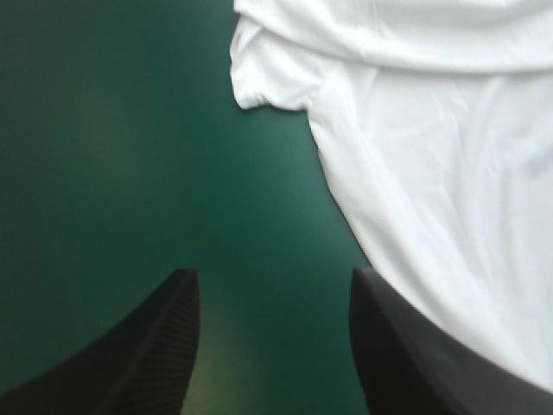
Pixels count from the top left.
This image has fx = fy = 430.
1. the depth at the T-shirt located at (432,137)?
Around 34.8cm
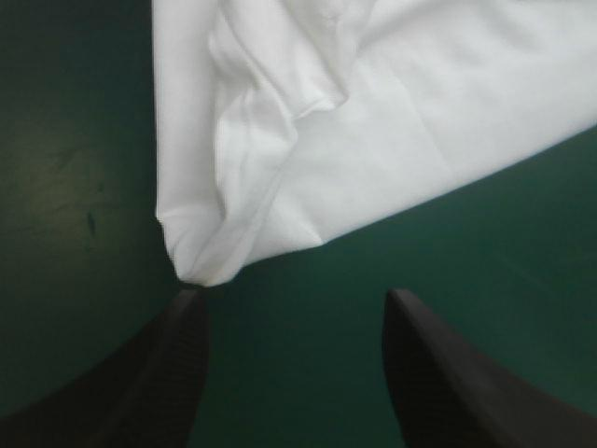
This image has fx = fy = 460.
2. the depth at the teal-green cover located at (75,186)?
Around 19.1cm
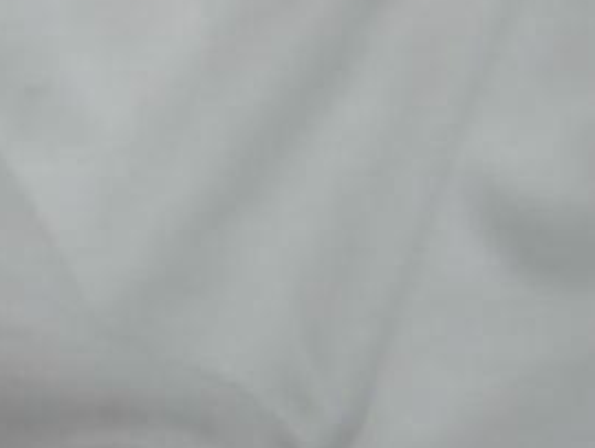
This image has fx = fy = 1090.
3. the depth at the T-shirt located at (457,144)?
Around 18.1cm
